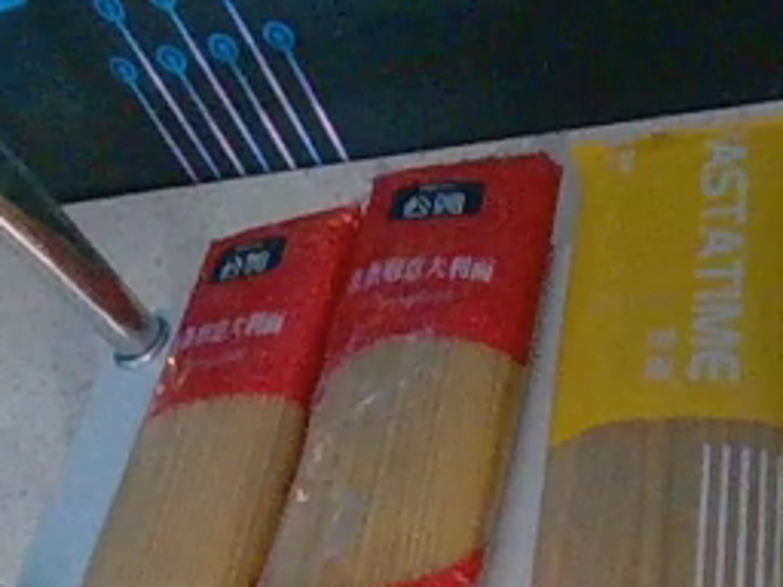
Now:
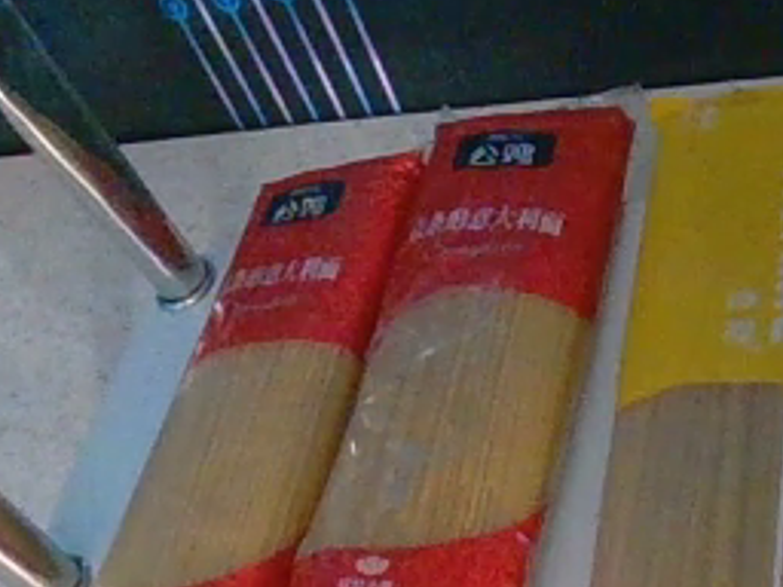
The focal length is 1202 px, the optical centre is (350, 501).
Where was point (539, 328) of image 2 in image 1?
[473, 373]
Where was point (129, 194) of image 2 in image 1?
[80, 257]
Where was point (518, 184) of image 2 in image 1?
[449, 234]
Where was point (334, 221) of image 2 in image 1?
[277, 276]
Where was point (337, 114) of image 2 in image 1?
[287, 164]
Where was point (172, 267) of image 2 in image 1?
[127, 326]
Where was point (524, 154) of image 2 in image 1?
[454, 203]
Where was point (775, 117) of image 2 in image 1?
[689, 159]
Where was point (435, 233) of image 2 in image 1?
[373, 285]
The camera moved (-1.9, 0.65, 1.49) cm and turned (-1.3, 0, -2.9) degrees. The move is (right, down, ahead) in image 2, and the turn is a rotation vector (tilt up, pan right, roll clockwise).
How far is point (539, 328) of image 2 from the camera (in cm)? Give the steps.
Match in image 1: (473, 373)
Lens distortion: small
Corrected for the turn = (473, 373) rotated by (1.3, 0, 2.9) degrees = (480, 352)
Parallax in x = 480 - 539 = -59 px
Pixels from centre = 480 - 350 = 130 px
Depth = (focal length × move right - pixels from centre × move ahead) / parallax = (1202 × (-1.9) - 130 × 1.49) / (-59) = (-2283.8 - 193.7) / (-59) = -2477.5 / (-59) = 42.0 cm
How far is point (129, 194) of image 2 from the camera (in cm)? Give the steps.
Match in image 1: (80, 257)
Lens distortion: small
Corrected for the turn = (80, 257) rotated by (1.3, 0, 2.9) degrees = (92, 215)
Parallax in x = 92 - 129 = -37 px
Pixels from centre = 92 - 350 = -258 px
Depth = (focal length × move right - pixels from centre × move ahead) / parallax = (1202 × (-1.9) - (-258) × 1.49) / (-37) = (-2283.8 - (-384.42)) / (-37) = -1899.38 / (-37) = 51.3 cm
